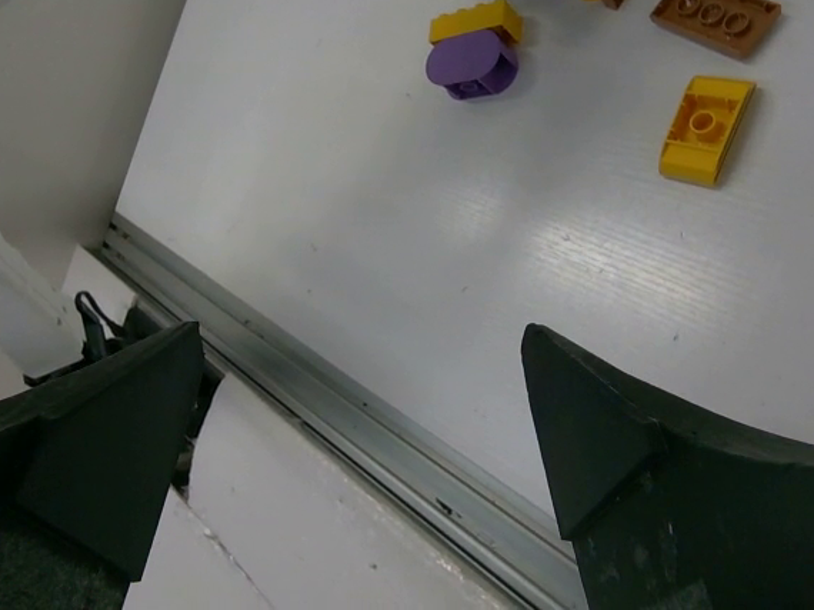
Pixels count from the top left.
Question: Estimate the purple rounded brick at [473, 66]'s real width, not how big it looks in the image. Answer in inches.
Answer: about 1.8in

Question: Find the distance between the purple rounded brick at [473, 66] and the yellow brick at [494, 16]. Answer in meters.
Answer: about 0.038m

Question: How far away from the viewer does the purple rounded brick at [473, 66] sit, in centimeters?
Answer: about 40.7cm

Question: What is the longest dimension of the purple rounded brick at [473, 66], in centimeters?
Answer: about 6.7cm

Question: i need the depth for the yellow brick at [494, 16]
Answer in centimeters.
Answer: about 40.2cm

